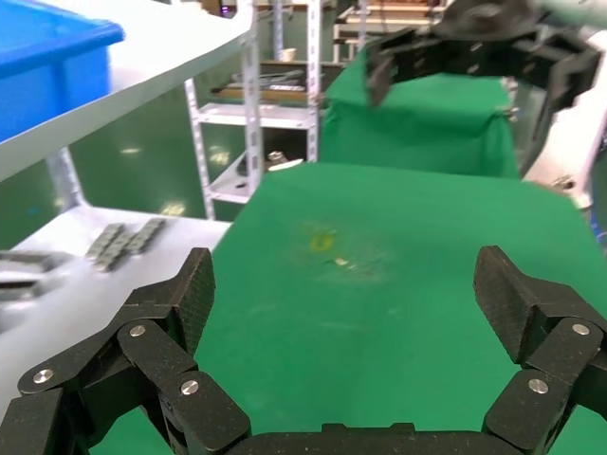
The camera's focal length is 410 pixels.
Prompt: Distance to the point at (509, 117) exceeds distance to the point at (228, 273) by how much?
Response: 73.9 centimeters

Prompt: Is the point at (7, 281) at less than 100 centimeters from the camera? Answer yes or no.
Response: yes

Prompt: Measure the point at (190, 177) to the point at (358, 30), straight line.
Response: 137.1 centimeters

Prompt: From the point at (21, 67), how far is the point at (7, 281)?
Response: 59.2 centimeters

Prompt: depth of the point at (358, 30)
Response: 234.9 centimeters

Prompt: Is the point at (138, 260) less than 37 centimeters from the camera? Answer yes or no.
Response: no

